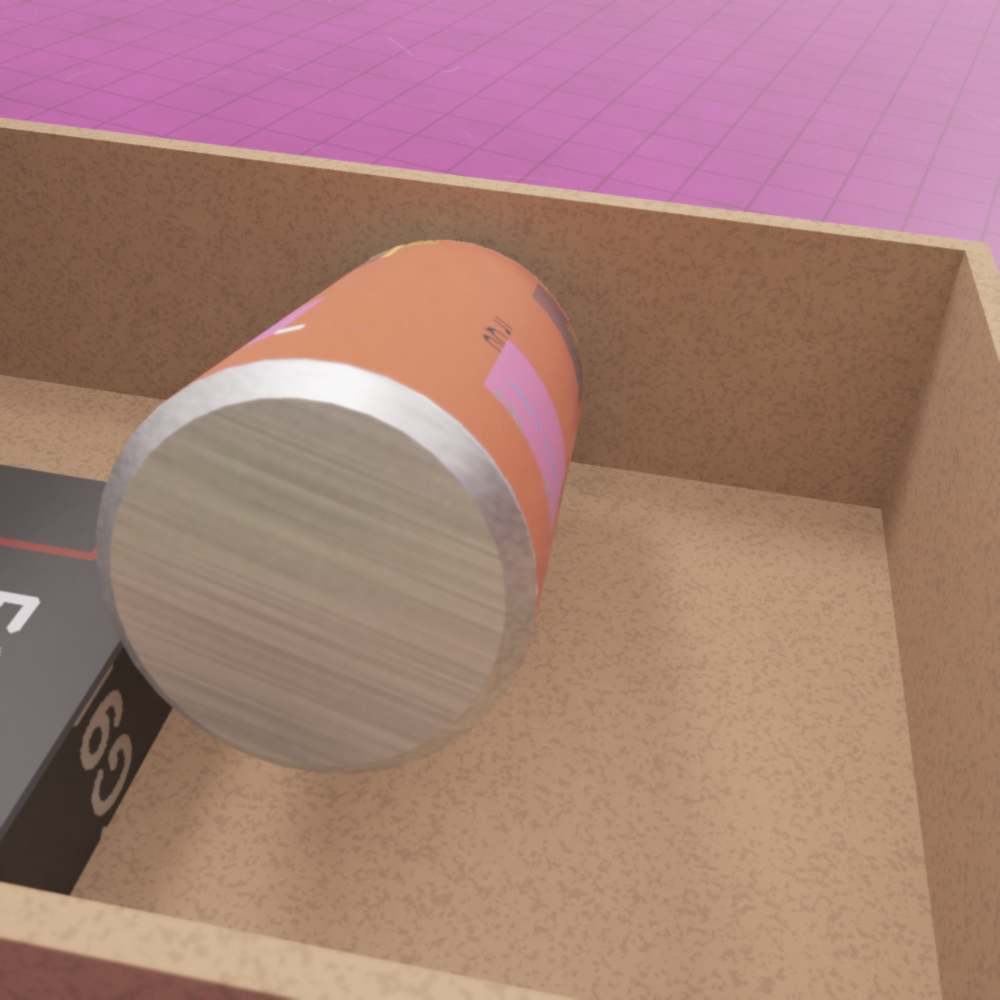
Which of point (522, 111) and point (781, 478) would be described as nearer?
point (781, 478)

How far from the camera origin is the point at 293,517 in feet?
0.535

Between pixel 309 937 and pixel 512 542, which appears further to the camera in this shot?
pixel 309 937

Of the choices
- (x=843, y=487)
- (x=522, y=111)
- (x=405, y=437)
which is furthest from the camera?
(x=522, y=111)

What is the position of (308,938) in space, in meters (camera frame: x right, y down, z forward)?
(-0.032, 0.073, 0.196)

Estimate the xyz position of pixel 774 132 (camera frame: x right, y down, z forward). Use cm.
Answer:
(12.2, -16.3, 51.9)

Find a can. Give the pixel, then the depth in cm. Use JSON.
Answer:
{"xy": [351, 514], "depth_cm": 16.2}

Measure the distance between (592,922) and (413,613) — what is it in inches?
2.84

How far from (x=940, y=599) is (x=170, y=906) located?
155 mm

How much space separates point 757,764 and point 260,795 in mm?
96

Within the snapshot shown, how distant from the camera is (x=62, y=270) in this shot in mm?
300

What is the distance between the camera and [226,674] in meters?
0.173

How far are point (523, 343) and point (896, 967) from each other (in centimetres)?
12.6

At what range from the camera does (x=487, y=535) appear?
6.31 inches

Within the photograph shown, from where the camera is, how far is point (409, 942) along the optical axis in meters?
0.196

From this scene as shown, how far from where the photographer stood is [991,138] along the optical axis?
0.529m

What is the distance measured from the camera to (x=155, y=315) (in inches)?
11.95

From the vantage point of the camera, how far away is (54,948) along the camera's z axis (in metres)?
0.115
